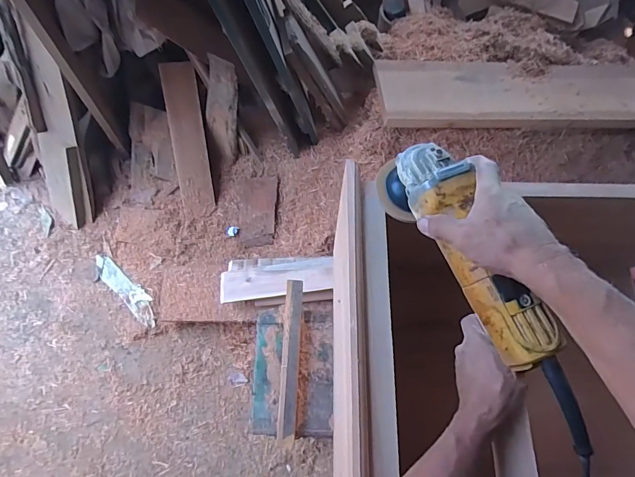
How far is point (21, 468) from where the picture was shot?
121.0 cm

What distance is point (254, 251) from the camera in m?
1.359

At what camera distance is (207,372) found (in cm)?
127.6

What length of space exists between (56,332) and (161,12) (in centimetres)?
106.2

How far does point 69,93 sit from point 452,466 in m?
1.325

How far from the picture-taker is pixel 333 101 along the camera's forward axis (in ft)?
3.968

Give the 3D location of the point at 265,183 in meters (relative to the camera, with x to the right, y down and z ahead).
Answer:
(-0.187, -0.197, 1.400)

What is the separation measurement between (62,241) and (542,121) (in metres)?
1.640

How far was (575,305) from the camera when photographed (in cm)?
30.3

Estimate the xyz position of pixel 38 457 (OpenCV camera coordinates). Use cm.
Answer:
(-87.7, 68.8, 121.5)

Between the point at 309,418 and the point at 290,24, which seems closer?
the point at 309,418

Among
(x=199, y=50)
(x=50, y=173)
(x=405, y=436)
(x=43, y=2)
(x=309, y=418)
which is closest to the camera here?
(x=405, y=436)

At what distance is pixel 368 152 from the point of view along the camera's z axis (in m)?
1.191

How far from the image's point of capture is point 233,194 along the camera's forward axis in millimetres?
1436

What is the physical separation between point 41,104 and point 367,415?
1329 mm

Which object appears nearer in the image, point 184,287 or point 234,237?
point 184,287

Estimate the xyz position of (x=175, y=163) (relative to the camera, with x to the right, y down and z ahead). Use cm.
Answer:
(-50.0, -26.5, 136.2)

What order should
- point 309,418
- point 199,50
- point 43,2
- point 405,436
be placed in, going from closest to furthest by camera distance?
point 405,436, point 309,418, point 43,2, point 199,50

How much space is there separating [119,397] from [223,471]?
0.408 meters

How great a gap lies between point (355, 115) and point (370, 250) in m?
0.943

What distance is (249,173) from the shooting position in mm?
1436

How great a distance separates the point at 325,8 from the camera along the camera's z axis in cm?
146.1
